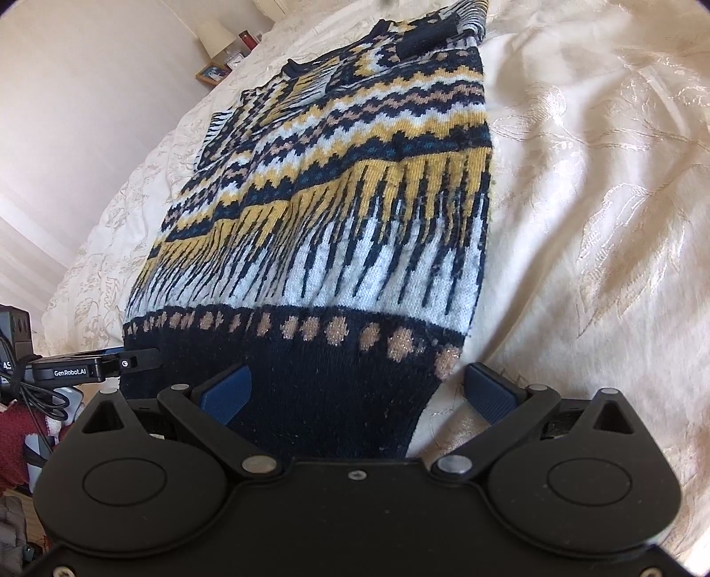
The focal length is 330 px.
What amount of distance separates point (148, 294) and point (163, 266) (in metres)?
0.029

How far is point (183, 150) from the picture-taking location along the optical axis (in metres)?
0.572

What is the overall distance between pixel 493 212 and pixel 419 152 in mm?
58

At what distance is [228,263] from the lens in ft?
0.681

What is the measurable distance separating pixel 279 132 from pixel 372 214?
182 millimetres

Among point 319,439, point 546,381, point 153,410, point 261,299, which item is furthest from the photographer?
point 261,299

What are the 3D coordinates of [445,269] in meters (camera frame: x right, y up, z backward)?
(0.035, 0.008, -0.130)

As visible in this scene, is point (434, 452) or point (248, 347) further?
point (248, 347)

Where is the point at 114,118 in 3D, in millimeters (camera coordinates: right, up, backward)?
(-1263, 883, -1189)

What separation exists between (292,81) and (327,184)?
297 millimetres

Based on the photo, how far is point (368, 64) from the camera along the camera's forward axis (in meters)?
0.270

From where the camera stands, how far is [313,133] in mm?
251

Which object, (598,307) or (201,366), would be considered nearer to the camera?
(598,307)

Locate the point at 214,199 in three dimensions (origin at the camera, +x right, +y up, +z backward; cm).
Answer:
(-14.6, 9.0, -30.5)

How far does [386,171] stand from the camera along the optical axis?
16.9 cm

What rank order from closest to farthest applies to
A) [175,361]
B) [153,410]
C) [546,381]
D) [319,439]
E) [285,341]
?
[153,410] → [546,381] → [319,439] → [285,341] → [175,361]

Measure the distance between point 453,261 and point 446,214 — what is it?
0.025 meters

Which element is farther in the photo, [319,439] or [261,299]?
[261,299]

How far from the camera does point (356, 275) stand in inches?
5.83

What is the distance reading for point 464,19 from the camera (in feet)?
0.739

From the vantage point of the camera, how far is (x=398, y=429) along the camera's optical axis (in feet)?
0.382

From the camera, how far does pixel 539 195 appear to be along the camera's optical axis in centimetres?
12.5

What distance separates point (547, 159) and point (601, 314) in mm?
81
